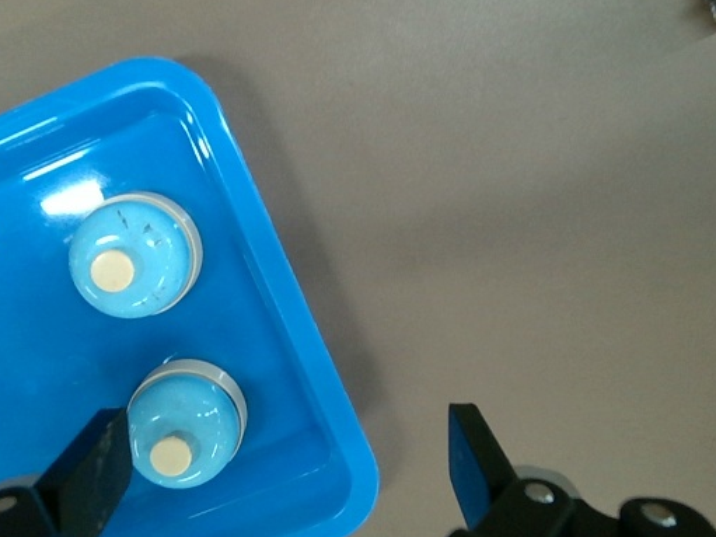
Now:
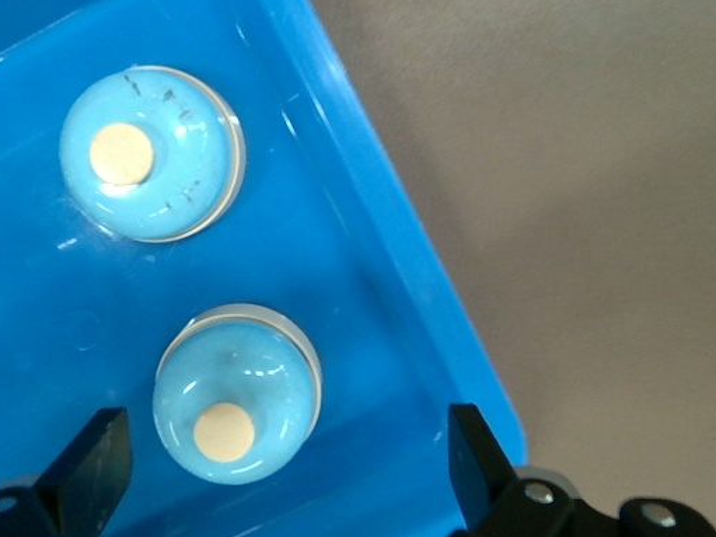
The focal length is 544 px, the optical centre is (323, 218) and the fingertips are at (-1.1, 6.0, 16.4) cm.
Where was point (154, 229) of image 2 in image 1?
[133, 314]
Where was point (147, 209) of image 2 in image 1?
[128, 303]
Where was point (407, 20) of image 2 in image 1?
[326, 173]
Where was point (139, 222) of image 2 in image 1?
[122, 310]
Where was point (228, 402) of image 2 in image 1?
[175, 435]
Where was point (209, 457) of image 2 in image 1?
[160, 472]
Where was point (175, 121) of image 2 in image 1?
[151, 247]
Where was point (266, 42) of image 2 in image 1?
[219, 185]
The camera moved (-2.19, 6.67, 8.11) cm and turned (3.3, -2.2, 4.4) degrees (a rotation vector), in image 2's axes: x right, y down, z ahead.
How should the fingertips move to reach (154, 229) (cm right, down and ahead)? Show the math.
Same point in image 1: (133, 314)
Lens distortion: small
Corrected for the turn = (133, 314) rotated by (-3.3, 2.2, -4.4) degrees = (163, 359)
Shift in y = 359 - 229 = 130 px
Pixels from centre = 359 - 218 = 141 px
Depth = (focal length * move down - pixels from centre * move ahead) / shift = (544 * 6.67 - 141 * 8.11) / 130 = (3628.48 - 1143.51) / 130 = 2484.97 / 130 = 19.1 cm
Right of the camera = (x - centre x) * depth / focal length = (154 - 323) * 19.1 / 544 = -5.9 cm
Down from the camera = (y - centre y) * depth / focal length = (229 - 218) * 19.1 / 544 = 0.4 cm
From the fingertips = (right, down, depth) - fingertips = (-5.9, 0.4, 19.1) - (-1.1, 6.0, 16.4) = (-4.8, -5.6, 2.7) cm
Is that point where the fingertips would close? no
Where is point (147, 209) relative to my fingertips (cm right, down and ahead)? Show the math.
Same point in image 1: (128, 303)
Lens distortion: small
Corrected for the turn = (128, 303) rotated by (-3.3, 2.2, -4.4) degrees = (157, 348)
Shift in y = 348 - 209 = 139 px
Pixels from centre = 348 - 218 = 130 px
Depth = (focal length * move down - pixels from centre * move ahead) / shift = (544 * 6.67 - 130 * 8.11) / 139 = (3628.48 - 1054.3) / 139 = 2574.18 / 139 = 18.5 cm
Right of the camera = (x - centre x) * depth / focal length = (147 - 323) * 18.5 / 544 = -6.0 cm
Down from the camera = (y - centre y) * depth / focal length = (209 - 218) * 18.5 / 544 = -0.3 cm
From the fingertips = (right, down, depth) - fingertips = (-6.0, -0.3, 18.5) - (-1.1, 6.0, 16.4) = (-4.9, -6.3, 2.1) cm
Is that point where the fingertips would close? no
